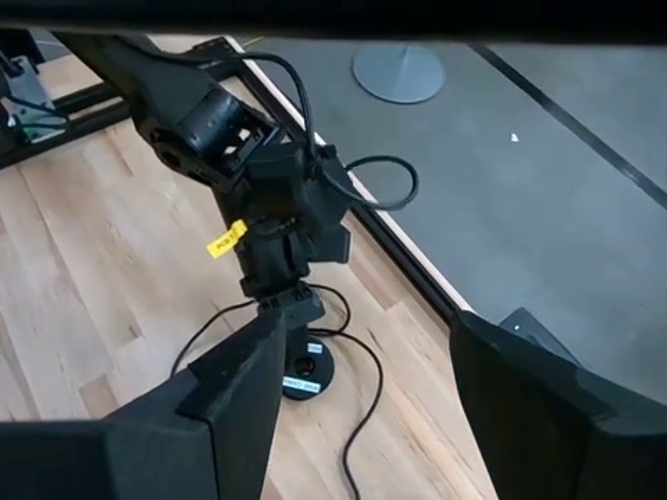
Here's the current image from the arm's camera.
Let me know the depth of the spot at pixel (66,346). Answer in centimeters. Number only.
52.1
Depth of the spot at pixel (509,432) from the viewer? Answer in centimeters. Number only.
7.8
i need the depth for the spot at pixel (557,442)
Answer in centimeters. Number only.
6.5
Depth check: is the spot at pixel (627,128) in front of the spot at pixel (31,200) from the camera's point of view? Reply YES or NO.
NO
